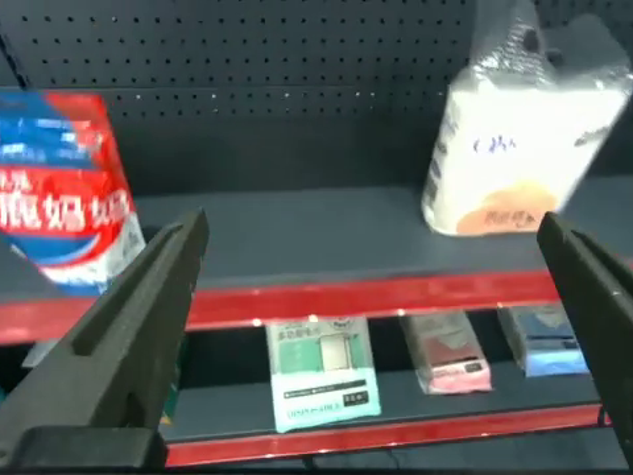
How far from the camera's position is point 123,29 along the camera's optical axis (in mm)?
556

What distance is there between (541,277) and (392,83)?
13.29 inches

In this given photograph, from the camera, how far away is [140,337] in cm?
8.5

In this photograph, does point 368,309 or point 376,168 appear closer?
point 368,309

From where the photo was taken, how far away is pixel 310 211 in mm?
508

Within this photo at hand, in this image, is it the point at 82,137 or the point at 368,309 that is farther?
the point at 368,309

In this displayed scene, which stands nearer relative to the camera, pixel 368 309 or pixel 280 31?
pixel 368 309

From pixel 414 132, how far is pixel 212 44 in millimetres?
294

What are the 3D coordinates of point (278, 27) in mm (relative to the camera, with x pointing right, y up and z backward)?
(-48, 267, -559)

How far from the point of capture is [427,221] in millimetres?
479

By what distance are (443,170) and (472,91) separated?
86 millimetres

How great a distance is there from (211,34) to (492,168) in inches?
15.33

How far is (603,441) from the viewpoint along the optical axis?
105.4 centimetres

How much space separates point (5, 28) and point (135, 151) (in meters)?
0.199

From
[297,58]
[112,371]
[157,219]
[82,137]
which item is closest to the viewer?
[112,371]

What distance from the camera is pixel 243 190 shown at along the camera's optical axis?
534 mm

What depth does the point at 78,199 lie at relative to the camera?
1.172ft

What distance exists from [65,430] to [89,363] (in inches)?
0.55

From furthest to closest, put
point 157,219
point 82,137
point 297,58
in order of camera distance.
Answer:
1. point 297,58
2. point 157,219
3. point 82,137

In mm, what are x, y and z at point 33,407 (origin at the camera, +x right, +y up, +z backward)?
(-44, -26, -70)

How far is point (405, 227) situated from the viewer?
48.4cm

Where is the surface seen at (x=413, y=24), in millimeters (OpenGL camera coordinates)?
(126, 277, -562)

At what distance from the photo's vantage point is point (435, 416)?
2.412 feet
